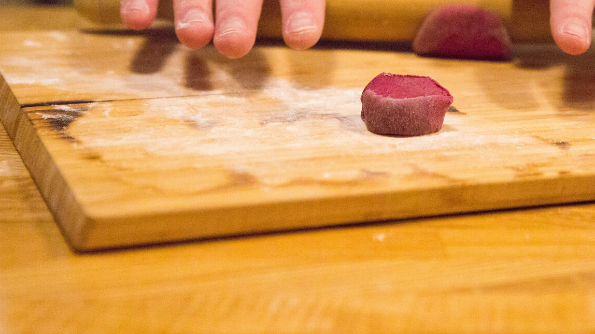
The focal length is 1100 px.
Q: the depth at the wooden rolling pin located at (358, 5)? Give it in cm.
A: 78 cm from the camera.
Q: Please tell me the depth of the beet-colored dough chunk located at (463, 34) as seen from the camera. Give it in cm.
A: The beet-colored dough chunk located at (463, 34) sits about 76 cm away.
